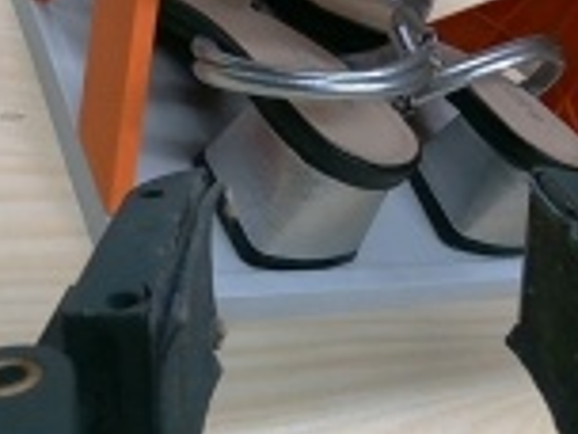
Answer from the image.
From the viewpoint of this photo, the point at (176, 199) is 9.8 centimetres away.
The camera sees the point at (496, 119) at a depth of 31.1 centimetres.
From the lens, the point at (70, 39) is about 29.8 centimetres away.
The point at (355, 253) sits 29.1 centimetres from the camera.
The z-distance from the camera to the point at (100, 340) is 7.4 centimetres.
From the viewpoint of this photo, the point at (378, 276) is 29.4 centimetres away.
In this image, the depth of the point at (378, 317) is roughly 29.8 centimetres.
